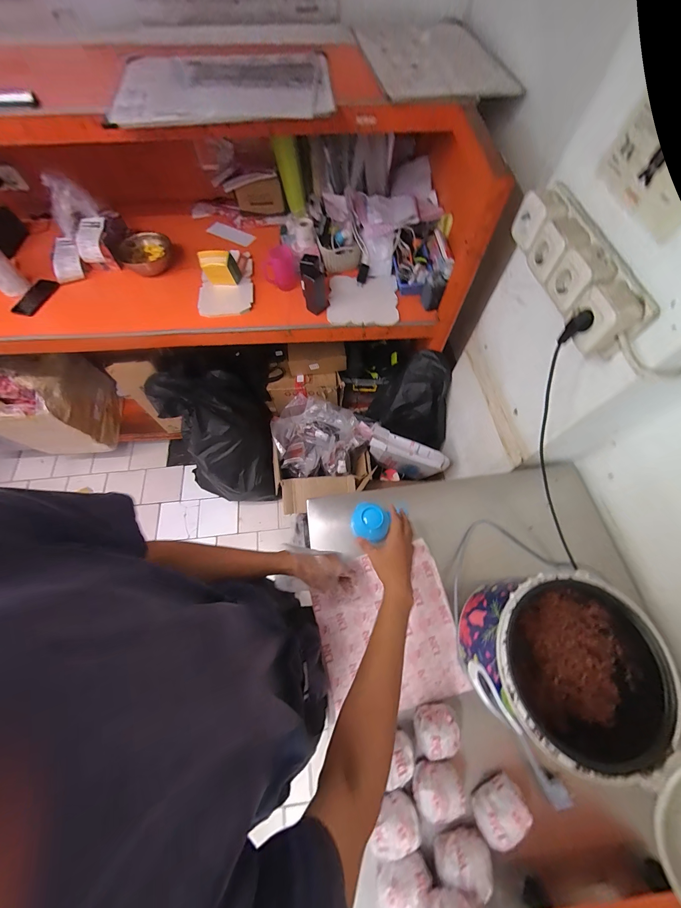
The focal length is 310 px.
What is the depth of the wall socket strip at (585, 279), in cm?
57.0
